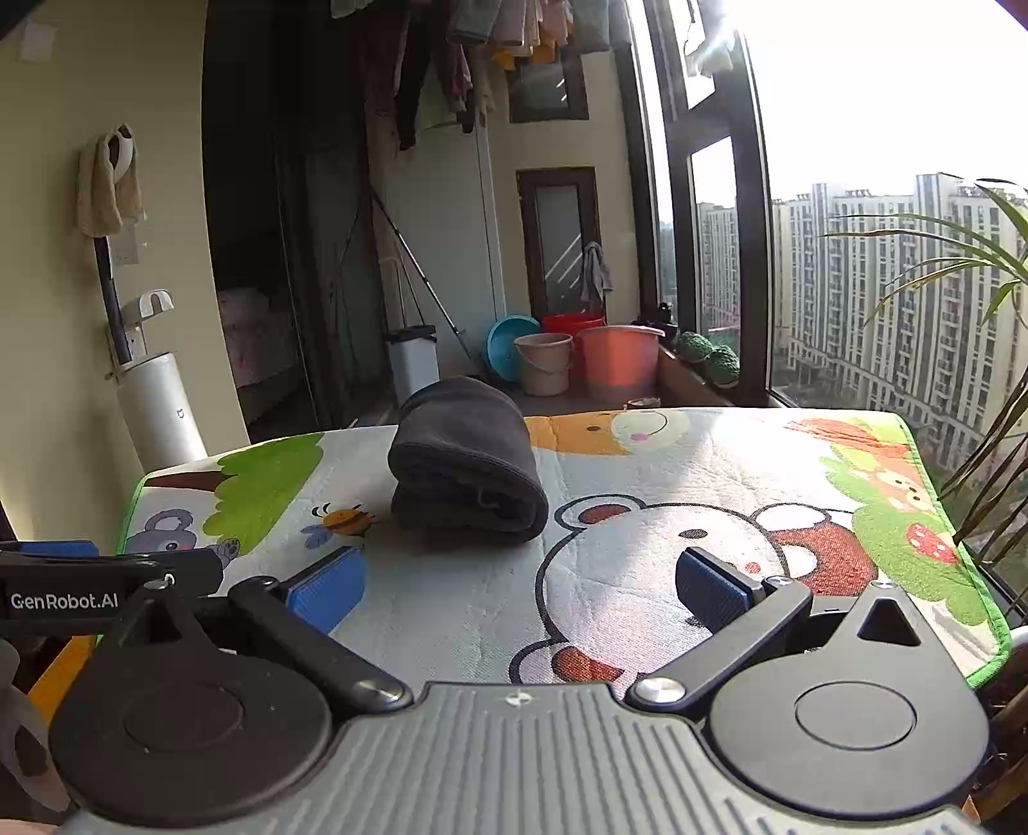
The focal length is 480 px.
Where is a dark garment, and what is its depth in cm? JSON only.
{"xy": [462, 462], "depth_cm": 32.6}
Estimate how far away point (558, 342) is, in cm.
221.4
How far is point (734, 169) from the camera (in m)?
1.19
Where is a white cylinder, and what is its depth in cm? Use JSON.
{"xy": [151, 395], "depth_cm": 61.3}
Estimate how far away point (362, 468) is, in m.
0.49
